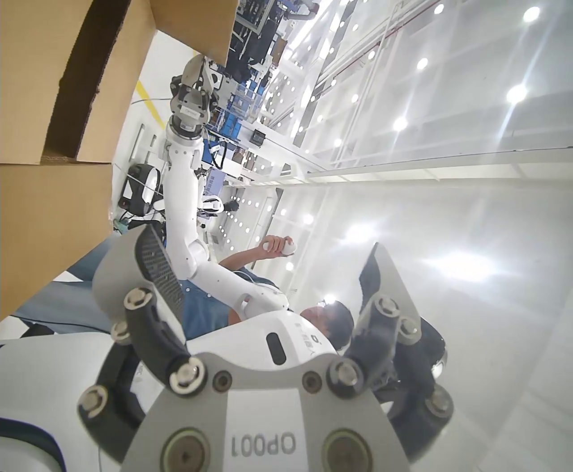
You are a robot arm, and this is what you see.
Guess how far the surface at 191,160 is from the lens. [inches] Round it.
Around 20 inches.

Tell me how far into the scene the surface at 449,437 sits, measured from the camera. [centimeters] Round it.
210 centimeters from the camera.

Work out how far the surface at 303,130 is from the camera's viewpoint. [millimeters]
That's 7876 millimeters.

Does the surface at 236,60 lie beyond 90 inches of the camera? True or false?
True.

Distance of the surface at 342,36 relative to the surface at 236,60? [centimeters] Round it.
Around 446 centimeters.

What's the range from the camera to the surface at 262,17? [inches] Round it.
144 inches, roughly.

